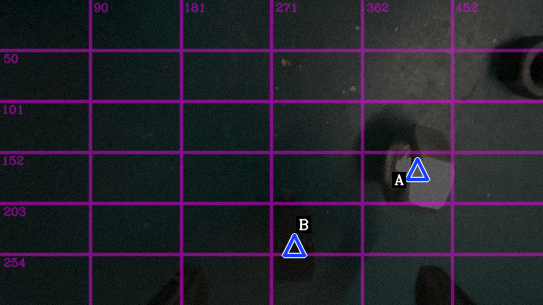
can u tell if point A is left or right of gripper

Right!

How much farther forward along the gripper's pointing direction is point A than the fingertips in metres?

0.010 metres along the approach axis.

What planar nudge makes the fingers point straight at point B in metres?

Shift it 0.005 metres left and 0.011 metres up.

